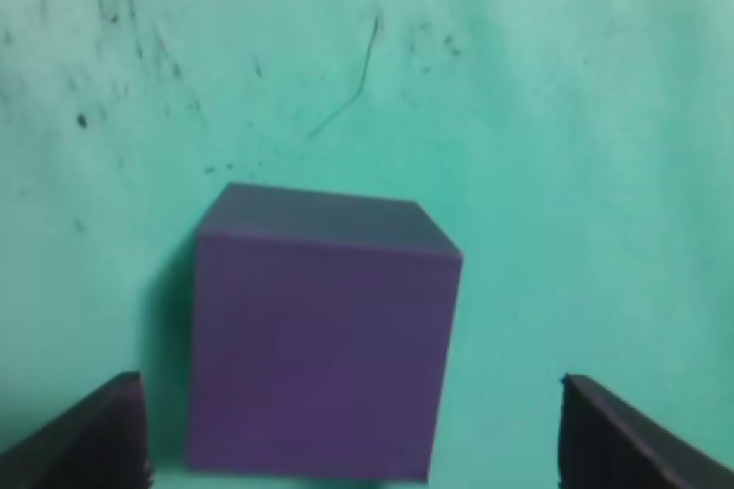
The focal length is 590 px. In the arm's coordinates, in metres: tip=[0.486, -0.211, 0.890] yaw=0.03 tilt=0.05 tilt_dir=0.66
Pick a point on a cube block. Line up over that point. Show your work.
Cube block: pixel (315, 357)
Where the gripper would land: (347, 356)
Error right in the picture ~ -0.006 m
Error up in the picture ~ 0.000 m
Picture right, in the arm's axes = (cos(yaw), sin(yaw)) = (cos(0.03), sin(0.03)) = (1.000, 0.030)
Picture up, in the arm's axes = (-sin(yaw), cos(yaw)) = (-0.030, 1.000)
Move = error right * picture right + error up * picture up = -0.006 * (1.000, 0.030) + 0.000 * (-0.030, 1.000) = (-0.006, 0.000) m
Goal = tip + move = (0.486, -0.211) + (-0.006, 0.000) = (0.480, -0.211) m
Length of the move = sqrt((-0.006)**2 + 0.000**2) = 0.006 m
Lined up to begin with (within 0.02 m)? 0.006 < 0.02, so yes
